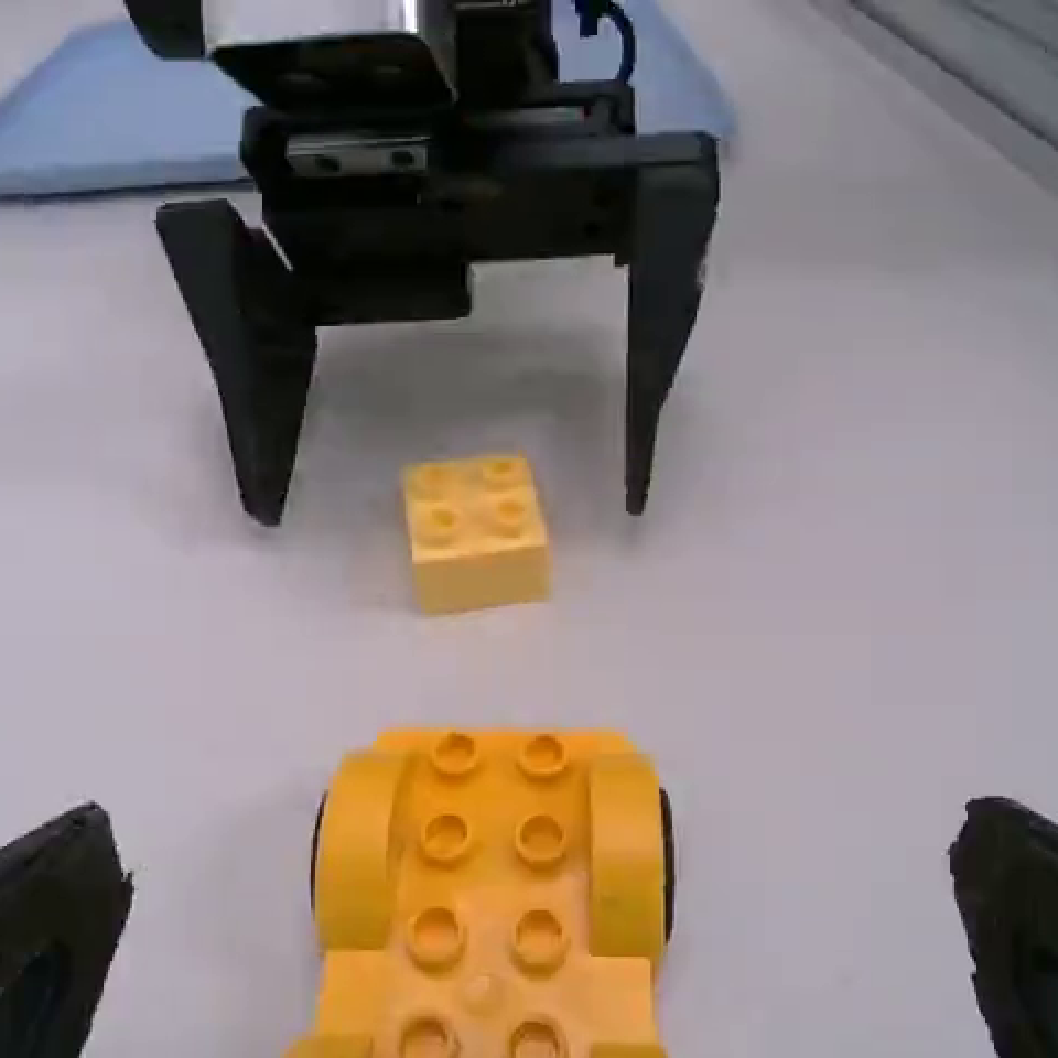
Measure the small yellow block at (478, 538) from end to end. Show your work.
Physical size ≈ 3.9 cm
Edges: (469, 461), (486, 607)
Apparent size = √((486 − 469)² + (607 − 461)²) = 147 px
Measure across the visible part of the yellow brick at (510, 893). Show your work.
Physical size ≈ 5.5 cm
Edges: (318, 893), (662, 893)
Apparent size = 662 − 318 = 344 px
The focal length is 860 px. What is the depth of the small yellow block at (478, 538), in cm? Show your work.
Distance = focal length × physical size ÷ apparent size = 860 × 3.9 ÷ 147 = 22.8 cm
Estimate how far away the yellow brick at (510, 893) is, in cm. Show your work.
Distance = focal length × physical size ÷ apparent size = 860 × 5.5 ÷ 344 = 13.8 cm
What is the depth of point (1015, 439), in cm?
26.2
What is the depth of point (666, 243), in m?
0.203
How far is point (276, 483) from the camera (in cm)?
22.5
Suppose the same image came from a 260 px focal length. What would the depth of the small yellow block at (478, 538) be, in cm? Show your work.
Distance = focal length × physical size ÷ apparent size = 260 × 3.9 ÷ 147 = 6.9 cm
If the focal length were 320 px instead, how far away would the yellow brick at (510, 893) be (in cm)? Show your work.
Distance = focal length × physical size ÷ apparent size = 320 × 5.5 ÷ 344 = 5.1 cm
